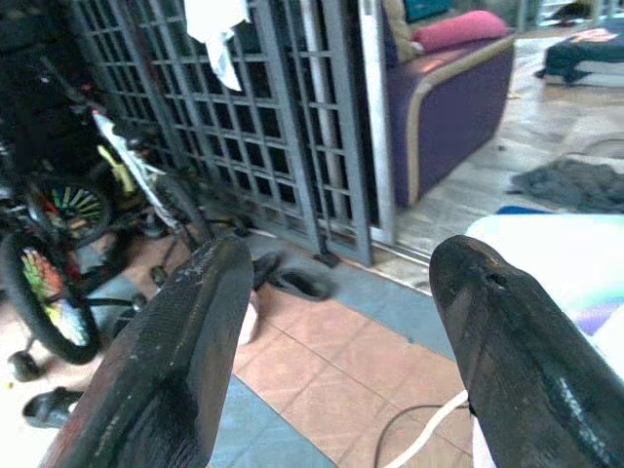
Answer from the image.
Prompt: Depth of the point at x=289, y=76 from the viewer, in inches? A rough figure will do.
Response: About 40 inches

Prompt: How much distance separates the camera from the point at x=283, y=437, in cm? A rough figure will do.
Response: About 87 centimeters

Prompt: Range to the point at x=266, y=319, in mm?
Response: About 1137 millimeters

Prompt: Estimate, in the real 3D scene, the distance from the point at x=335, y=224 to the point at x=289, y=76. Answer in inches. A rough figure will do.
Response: About 18 inches

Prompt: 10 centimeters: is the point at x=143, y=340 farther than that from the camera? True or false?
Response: False

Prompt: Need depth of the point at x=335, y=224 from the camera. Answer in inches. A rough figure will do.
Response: About 49 inches

